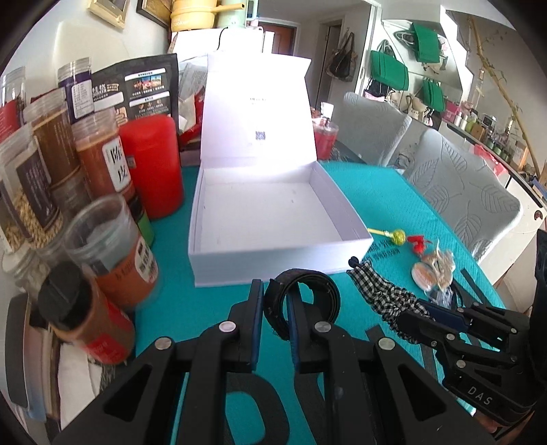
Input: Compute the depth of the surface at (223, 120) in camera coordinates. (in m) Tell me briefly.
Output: From the viewpoint of this photo, the surface at (223, 120) is 0.355 m away.
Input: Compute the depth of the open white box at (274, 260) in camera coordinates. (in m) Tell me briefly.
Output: From the viewpoint of this photo, the open white box at (274, 260) is 0.229 m away.
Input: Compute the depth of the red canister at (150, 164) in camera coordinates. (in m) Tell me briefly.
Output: From the viewpoint of this photo, the red canister at (150, 164) is 0.245 m away.
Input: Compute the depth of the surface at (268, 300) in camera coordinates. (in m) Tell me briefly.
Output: From the viewpoint of this photo, the surface at (268, 300) is 0.114 m away.
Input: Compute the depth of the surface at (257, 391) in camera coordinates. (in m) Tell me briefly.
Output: From the viewpoint of this photo, the surface at (257, 391) is 0.158 m away.
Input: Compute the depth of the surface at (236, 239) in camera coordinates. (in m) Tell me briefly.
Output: From the viewpoint of this photo, the surface at (236, 239) is 0.295 m away.
